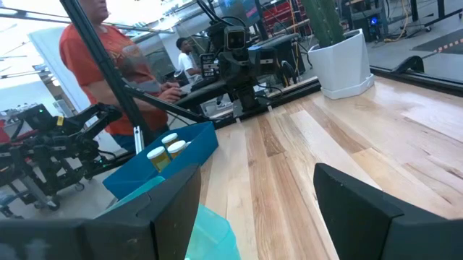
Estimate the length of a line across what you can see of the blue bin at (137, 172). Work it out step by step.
Real span ≈ 29.2 cm
Opposite edges: (103, 183), (215, 134)
Span in the image = √((215 − 103)² + (183 − 134)²) = 122 px
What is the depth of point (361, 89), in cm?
59.4
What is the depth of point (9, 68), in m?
3.444
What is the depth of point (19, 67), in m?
3.512
